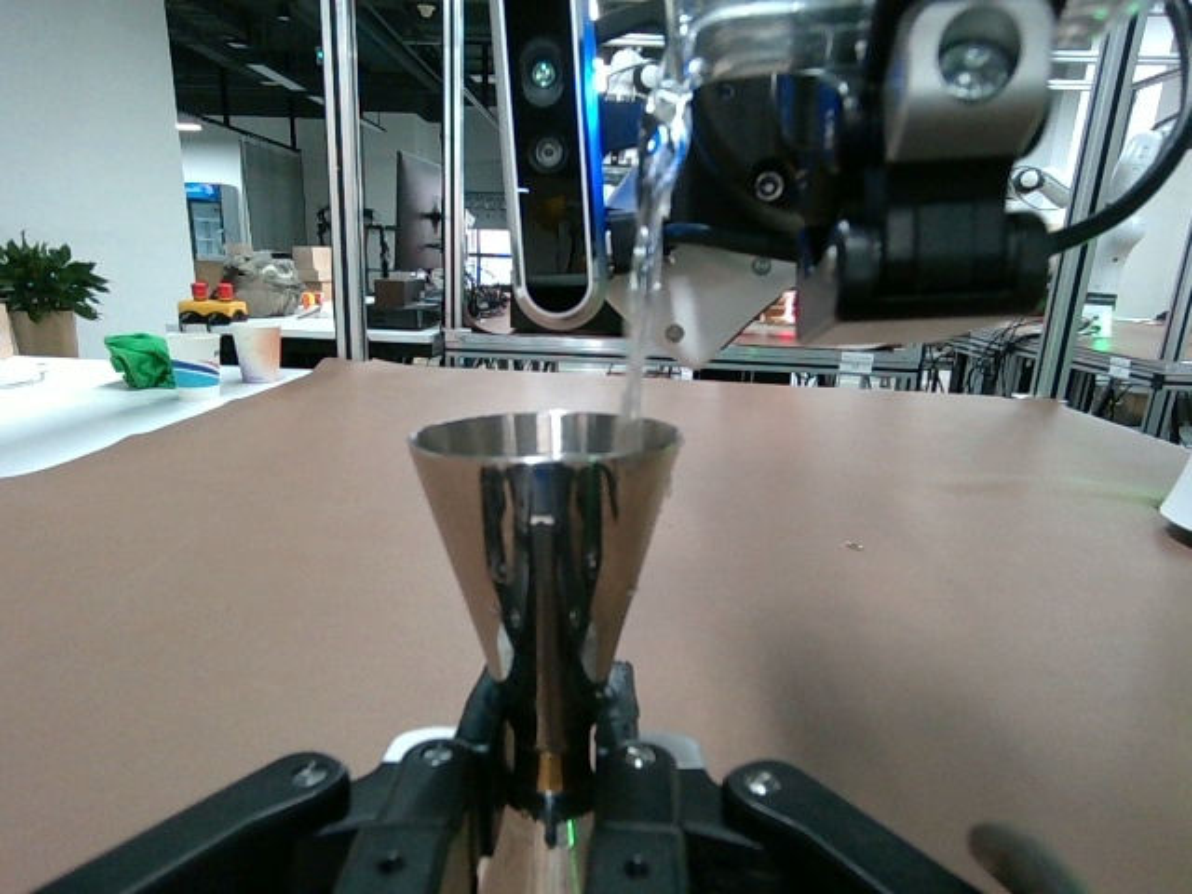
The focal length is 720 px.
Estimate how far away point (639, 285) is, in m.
0.207
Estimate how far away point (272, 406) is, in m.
0.895
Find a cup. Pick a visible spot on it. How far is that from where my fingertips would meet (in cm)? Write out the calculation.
Where the fingertips would meet: at (556, 728), depth ≈ 16.4 cm
Cup: at (192, 352), depth ≈ 95.9 cm
Ahead = object depth - fingertip depth = 95.9 - 16.4 = 79.5 cm
Right of the fingertips ≈ -53.7 cm
Down from the fingertips ≈ -19.9 cm
Distance = √(ahead² + right² + down²) = √(79.5² + (-53.7)² + (-19.9)²) = 98.0 cm
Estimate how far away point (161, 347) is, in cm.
102.6
